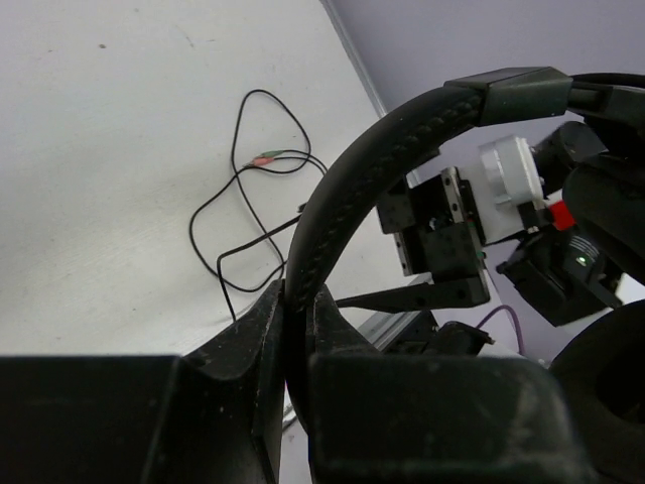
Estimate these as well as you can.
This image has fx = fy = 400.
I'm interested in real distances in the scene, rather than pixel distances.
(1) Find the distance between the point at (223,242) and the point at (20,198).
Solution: 216 mm
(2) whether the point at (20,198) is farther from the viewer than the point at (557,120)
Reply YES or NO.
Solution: NO
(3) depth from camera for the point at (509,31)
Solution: 572 mm
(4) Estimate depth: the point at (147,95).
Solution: 485 mm
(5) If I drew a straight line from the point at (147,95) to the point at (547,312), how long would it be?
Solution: 499 mm
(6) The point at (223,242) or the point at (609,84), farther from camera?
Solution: The point at (223,242)
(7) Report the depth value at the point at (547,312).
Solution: 346 mm
